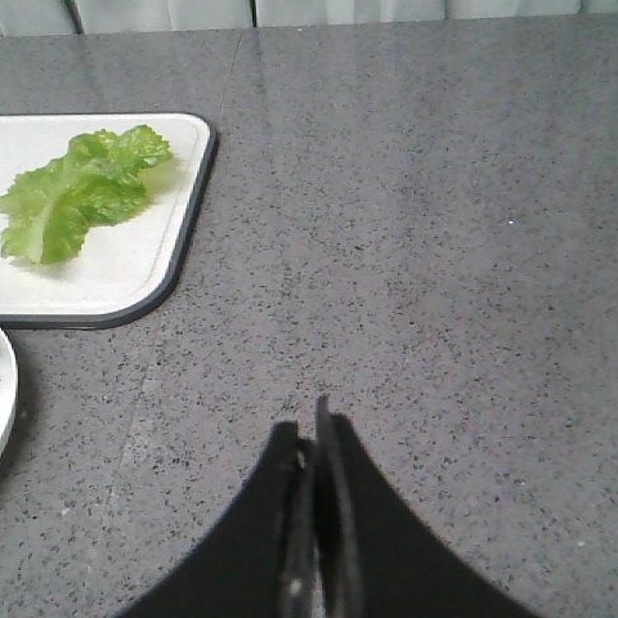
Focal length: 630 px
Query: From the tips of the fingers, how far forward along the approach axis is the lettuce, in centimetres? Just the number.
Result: 35.2
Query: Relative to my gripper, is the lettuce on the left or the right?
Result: left
